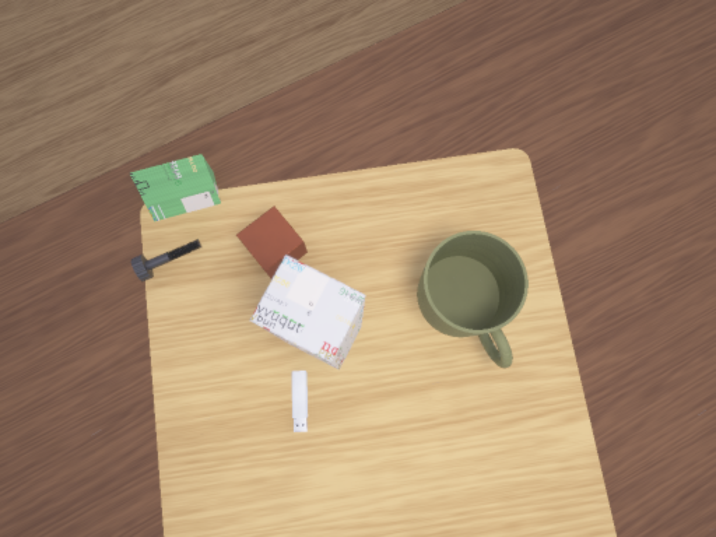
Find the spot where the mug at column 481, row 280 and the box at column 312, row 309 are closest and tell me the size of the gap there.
about 6 centimeters
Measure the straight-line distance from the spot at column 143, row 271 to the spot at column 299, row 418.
about 20 centimeters
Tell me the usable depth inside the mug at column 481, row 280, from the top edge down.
about 7 centimeters
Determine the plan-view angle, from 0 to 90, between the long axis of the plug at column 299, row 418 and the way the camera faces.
about 5°
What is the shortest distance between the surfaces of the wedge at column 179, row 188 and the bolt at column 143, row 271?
about 3 centimeters
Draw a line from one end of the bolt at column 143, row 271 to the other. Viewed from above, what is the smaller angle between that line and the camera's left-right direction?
about 25°
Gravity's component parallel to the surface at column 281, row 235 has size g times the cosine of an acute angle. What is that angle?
about 90°
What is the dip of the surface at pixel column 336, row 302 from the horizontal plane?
about 0°
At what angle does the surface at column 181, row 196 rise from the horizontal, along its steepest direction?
about 52°
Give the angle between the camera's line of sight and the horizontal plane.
about 78°
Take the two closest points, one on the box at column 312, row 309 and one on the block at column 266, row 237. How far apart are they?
about 4 centimeters
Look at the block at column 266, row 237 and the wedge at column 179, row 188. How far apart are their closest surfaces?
about 5 centimeters
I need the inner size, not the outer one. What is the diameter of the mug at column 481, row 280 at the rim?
about 8 centimeters
